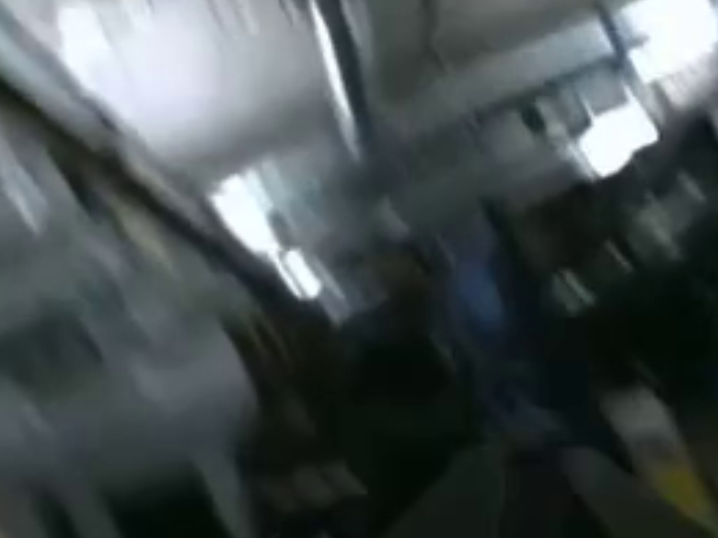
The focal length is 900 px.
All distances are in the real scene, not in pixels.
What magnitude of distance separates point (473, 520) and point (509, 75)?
16.584 ft

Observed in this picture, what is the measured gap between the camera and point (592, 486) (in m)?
0.09

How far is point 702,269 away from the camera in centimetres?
507.0

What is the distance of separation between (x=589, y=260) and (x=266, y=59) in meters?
2.19

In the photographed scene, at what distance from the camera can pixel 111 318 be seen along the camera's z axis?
14.998 feet

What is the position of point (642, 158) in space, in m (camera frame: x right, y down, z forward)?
(1.643, -0.637, 5.096)

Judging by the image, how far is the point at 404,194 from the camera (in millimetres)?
4771

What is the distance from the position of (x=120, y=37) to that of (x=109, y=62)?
120mm

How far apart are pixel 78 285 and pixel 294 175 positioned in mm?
1198

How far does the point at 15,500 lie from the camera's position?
4.42m

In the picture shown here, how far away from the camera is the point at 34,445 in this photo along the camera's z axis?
4.46m

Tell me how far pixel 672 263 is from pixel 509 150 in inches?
45.96

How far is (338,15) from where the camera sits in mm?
3878

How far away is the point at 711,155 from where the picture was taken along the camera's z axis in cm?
518.7

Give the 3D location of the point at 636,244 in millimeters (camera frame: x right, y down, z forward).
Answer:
(1596, -141, 5025)

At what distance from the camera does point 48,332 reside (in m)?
4.50

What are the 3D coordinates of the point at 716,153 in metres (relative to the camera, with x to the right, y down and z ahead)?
(2.127, -0.689, 5.184)

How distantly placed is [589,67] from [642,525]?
5.19 meters
